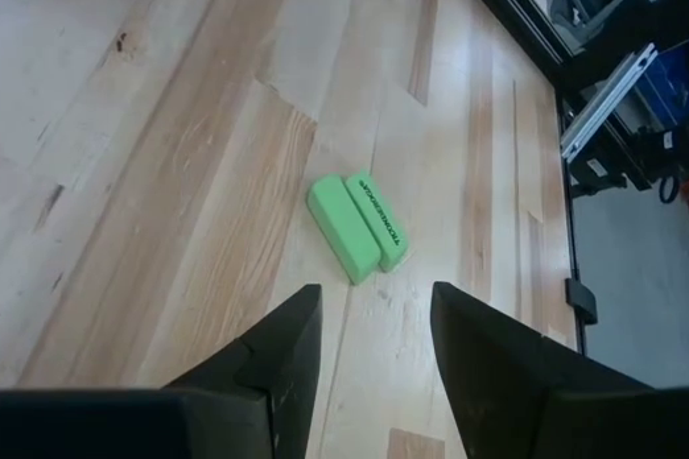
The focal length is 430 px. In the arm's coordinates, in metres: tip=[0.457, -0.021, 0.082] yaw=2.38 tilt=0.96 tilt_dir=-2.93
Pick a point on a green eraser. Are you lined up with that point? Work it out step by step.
Green eraser: at (331, 207)
Where the gripper would land if lowered straight down: (224, 341)
Offset right in the picture ≈ 0.047 m
Offset up in the picture ≈ 0.071 m
Picture right, in the arm's axes = (cos(yaw), sin(yaw)) = (cos(2.38), sin(2.38)) = (-0.724, 0.690)
Picture up, in the arm's axes = (-sin(yaw), cos(yaw)) = (-0.690, -0.724)
Move = offset right × picture right + offset up × picture up = 0.047 × (-0.724, 0.690) + 0.071 × (-0.690, -0.724) = (-0.083, -0.019) m
Goal = tip + move = (0.457, -0.021) + (-0.083, -0.019) = (0.374, -0.040) m
Length of the move = √((-0.083)² + (-0.019)²) = 0.085 m
Lined up (within 0.02 m)? 0.085 ≥ 0.02, so no
